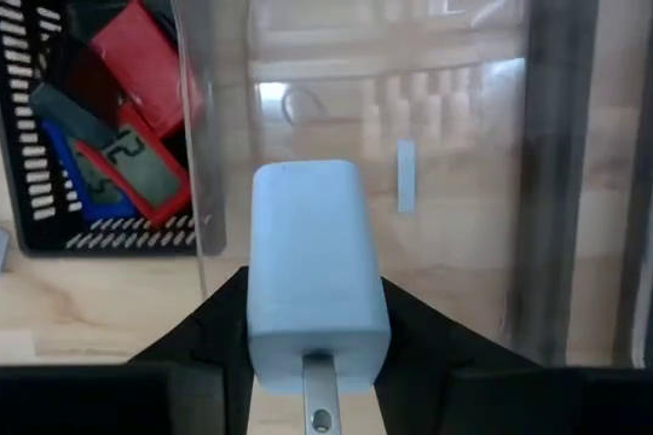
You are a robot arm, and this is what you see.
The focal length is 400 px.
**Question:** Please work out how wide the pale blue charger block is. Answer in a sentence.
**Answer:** It's about 2.7 cm across.

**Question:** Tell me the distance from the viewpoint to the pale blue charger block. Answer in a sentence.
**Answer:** It's about 8.1 cm away.

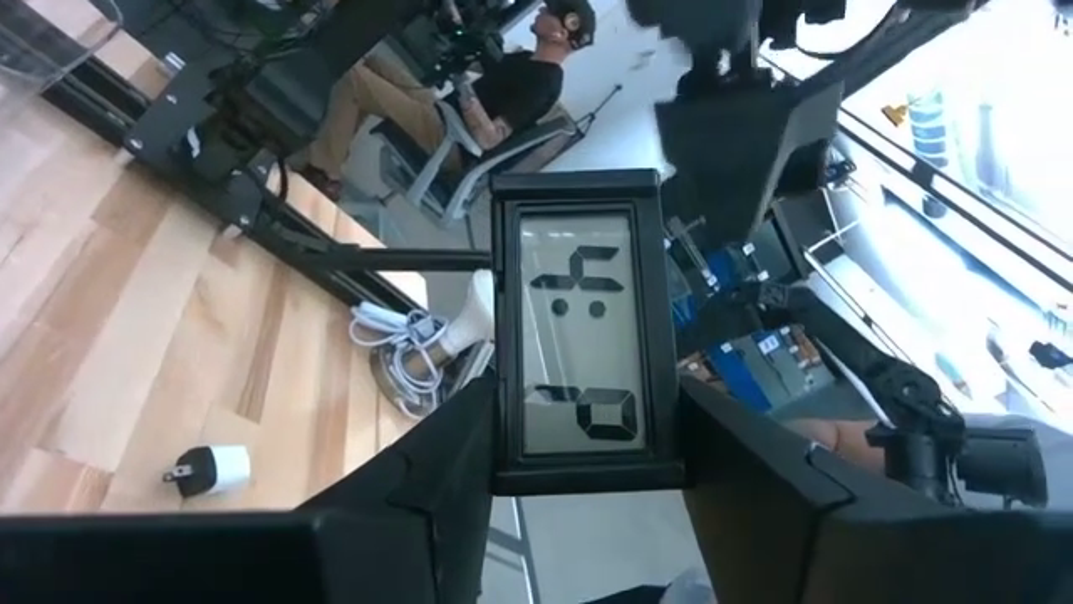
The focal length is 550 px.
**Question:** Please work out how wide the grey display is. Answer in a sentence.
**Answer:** It's about 3.4 cm across.

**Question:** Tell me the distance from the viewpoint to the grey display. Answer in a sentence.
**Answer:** It's about 10.5 cm away.

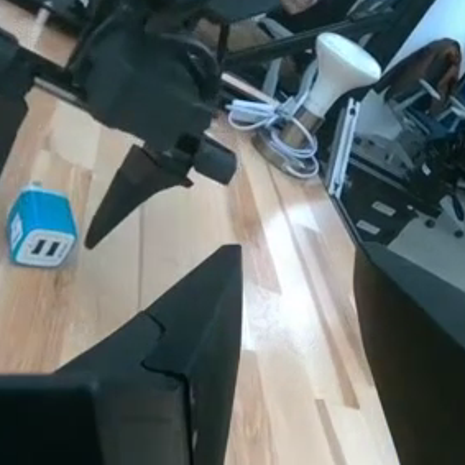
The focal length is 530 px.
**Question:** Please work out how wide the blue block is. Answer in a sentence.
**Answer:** It's about 4.0 cm across.

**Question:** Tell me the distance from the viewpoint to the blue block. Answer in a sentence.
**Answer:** It's about 31.0 cm away.

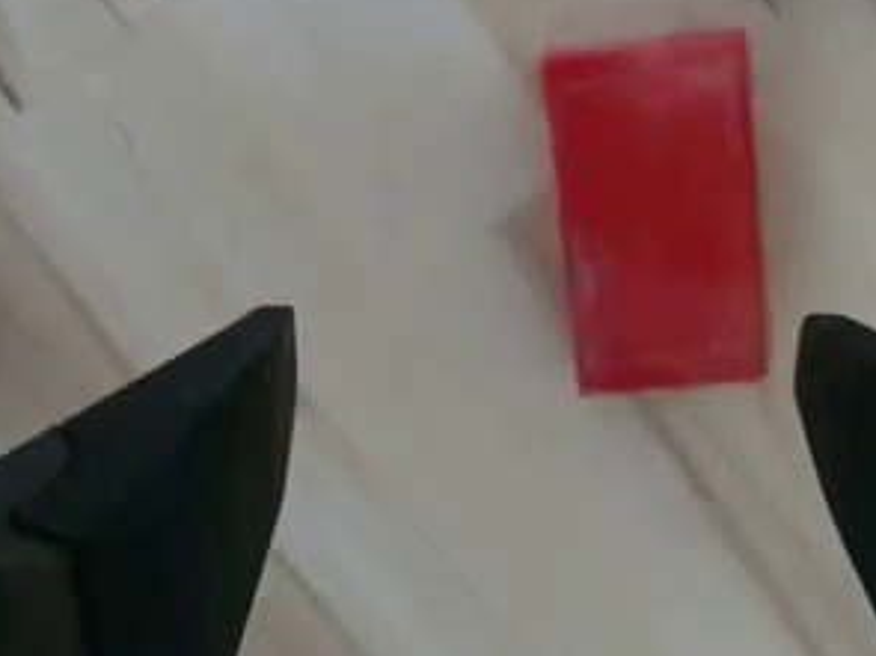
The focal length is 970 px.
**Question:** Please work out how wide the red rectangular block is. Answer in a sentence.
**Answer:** It's about 3.3 cm across.

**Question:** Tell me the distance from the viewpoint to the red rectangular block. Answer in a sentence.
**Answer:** It's about 16.1 cm away.

